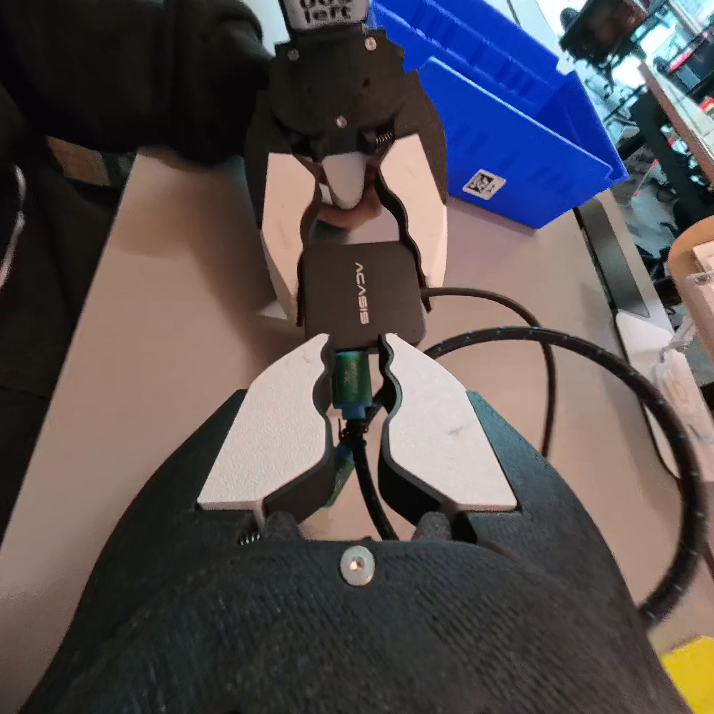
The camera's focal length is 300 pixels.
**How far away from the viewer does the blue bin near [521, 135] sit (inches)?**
11.5 inches

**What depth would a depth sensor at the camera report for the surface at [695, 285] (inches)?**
12.4 inches

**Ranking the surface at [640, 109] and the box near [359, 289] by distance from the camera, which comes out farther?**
the surface at [640, 109]

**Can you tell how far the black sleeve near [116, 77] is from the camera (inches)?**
7.9 inches

